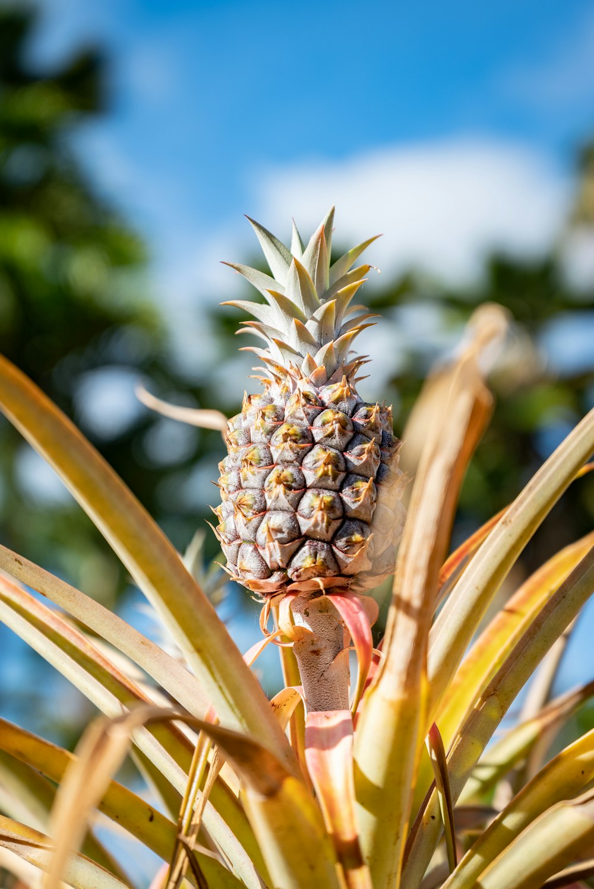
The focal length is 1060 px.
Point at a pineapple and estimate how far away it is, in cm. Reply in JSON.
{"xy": [307, 435], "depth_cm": 67.8}
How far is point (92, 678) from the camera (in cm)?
65.6
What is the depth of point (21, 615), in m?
0.657
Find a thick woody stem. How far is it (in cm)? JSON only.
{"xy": [321, 654], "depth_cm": 67.3}
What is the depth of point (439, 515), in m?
0.506
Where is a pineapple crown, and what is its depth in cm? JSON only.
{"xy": [305, 305], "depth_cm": 74.6}
